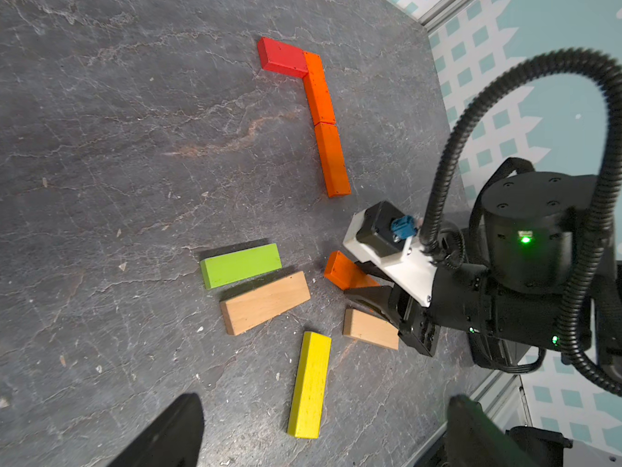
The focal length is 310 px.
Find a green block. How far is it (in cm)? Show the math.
Pixel: (227, 269)
Edge pixels: (202, 275), (279, 256)
Size in pixels = √((279 − 202)² + (275 − 256)²) = 79 px
True size ≈ 7.6 cm
Distance = focal length × true size / size in pixels = 310 × 7.6 / 79 = 29.8 cm
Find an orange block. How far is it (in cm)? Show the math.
Pixel: (325, 130)
Edge pixels: (324, 123), (340, 195)
Size in pixels = √((340 − 324)² + (195 − 123)²) = 74 px
True size ≈ 8.9 cm
Distance = focal length × true size / size in pixels = 310 × 8.9 / 74 = 37.3 cm
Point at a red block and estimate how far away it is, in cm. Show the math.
Pixel: (282, 58)
Edge pixels: (258, 51), (306, 66)
Size in pixels = √((306 − 258)² + (66 − 51)²) = 50 px
True size ≈ 6.1 cm
Distance = focal length × true size / size in pixels = 310 × 6.1 / 50 = 37.8 cm
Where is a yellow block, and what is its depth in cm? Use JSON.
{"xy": [307, 408], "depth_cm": 29.8}
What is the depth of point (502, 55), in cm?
65.7
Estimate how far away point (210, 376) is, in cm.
25.8
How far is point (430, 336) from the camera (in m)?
0.295
